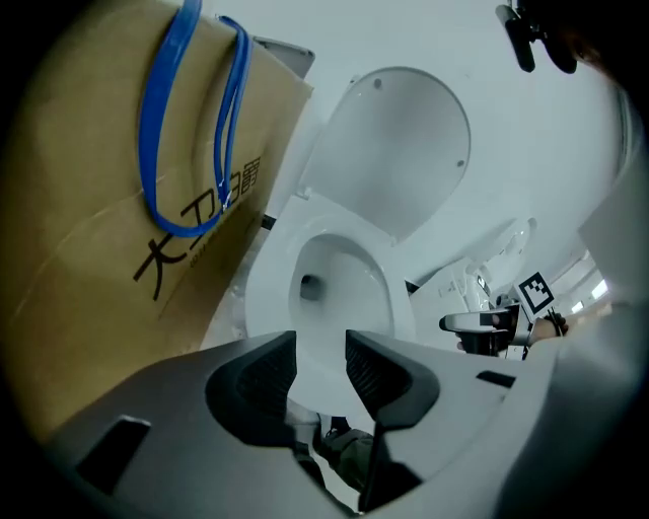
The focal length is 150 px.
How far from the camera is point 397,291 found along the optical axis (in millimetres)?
366

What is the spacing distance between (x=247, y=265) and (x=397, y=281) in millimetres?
569

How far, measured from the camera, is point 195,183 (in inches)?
5.65

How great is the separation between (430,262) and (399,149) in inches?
32.83

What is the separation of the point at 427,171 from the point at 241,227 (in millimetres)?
528

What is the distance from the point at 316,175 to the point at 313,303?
0.378 m

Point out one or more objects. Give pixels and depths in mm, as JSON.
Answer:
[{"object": "upright lid", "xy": [402, 151], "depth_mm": 290}, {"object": "seat", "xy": [390, 304], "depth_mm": 346}]

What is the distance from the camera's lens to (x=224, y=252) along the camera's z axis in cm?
35.8

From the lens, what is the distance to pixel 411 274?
98.0 cm

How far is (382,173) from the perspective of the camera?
0.331m

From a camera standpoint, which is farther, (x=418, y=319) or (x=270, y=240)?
(x=418, y=319)

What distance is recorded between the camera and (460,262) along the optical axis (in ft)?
2.535

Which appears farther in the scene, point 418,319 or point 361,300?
point 418,319

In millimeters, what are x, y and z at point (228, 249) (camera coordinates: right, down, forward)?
(-262, -21, 381)

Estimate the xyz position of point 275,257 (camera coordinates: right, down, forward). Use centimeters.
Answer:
(-8.0, 0.0, 24.3)

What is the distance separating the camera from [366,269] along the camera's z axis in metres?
0.449

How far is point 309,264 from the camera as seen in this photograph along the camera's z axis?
0.468 metres

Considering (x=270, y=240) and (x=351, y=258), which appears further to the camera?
(x=351, y=258)
